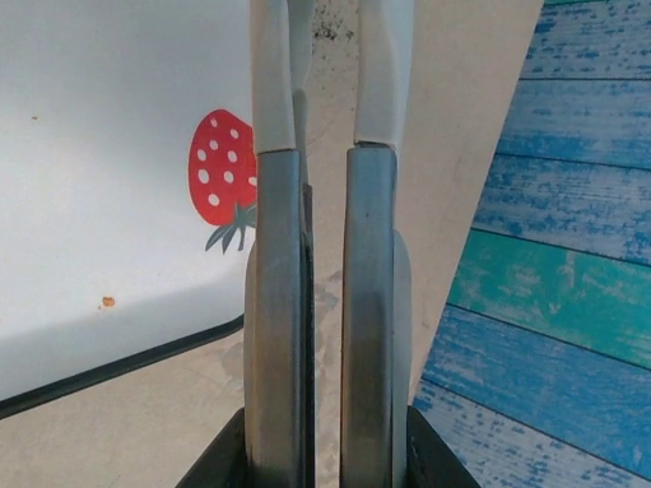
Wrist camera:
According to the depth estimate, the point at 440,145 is 37.0 cm from the camera.
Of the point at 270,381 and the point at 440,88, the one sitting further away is the point at 440,88.
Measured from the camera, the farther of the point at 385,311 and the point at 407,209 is the point at 407,209.
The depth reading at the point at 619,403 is 40.1 cm.
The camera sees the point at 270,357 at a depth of 7.8 cm.
